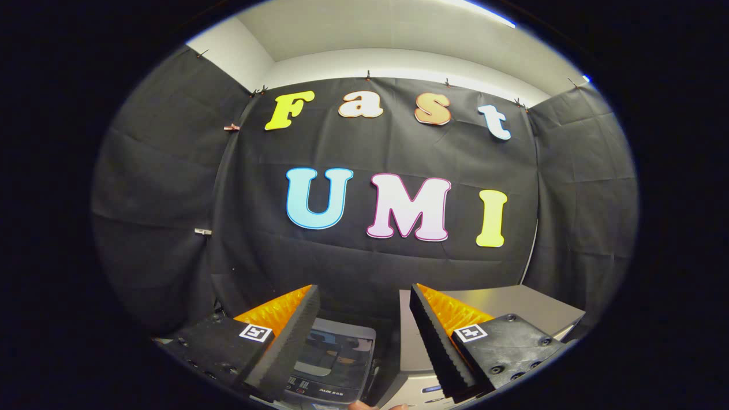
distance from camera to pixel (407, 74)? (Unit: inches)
approx. 36.6 in
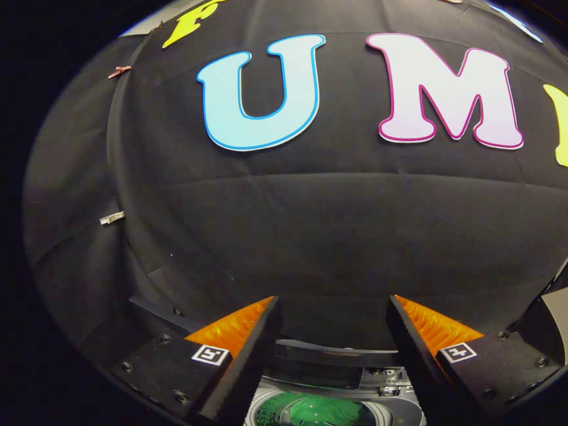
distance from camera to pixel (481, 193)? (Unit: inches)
approx. 12.2 in
